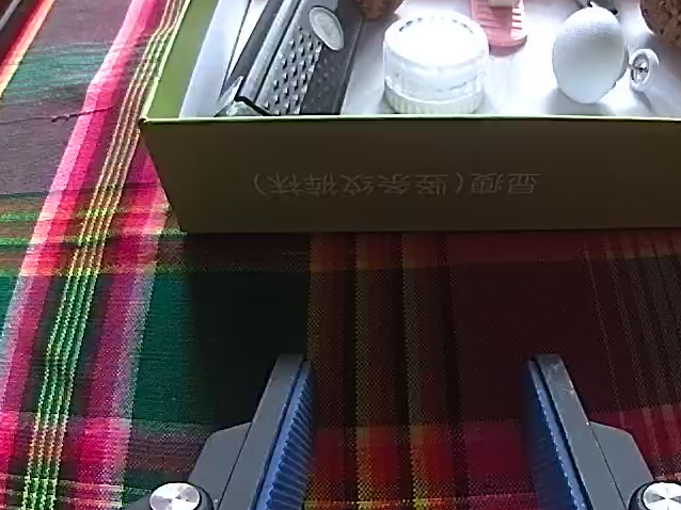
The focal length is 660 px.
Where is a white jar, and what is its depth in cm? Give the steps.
Location: (436, 65)
Edge pixels: (382, 62), (489, 62)
Size in pixels = 489 - 382 = 107 px
Real size ≈ 2.7 cm
Depth = focal length · real size / size in pixels = 660 · 2.7 / 107 = 16.7 cm
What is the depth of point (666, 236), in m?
0.150
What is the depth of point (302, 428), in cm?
10.7
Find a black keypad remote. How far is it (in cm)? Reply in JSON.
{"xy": [302, 49], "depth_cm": 15.3}
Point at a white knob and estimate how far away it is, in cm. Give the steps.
Location: (590, 54)
Edge pixels: (551, 56), (627, 56)
Size in pixels = 627 - 551 = 76 px
Real size ≈ 2.0 cm
Depth = focal length · real size / size in pixels = 660 · 2.0 / 76 = 17.4 cm
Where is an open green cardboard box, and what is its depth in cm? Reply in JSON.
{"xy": [558, 182], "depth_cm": 13.5}
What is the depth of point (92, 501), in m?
0.110
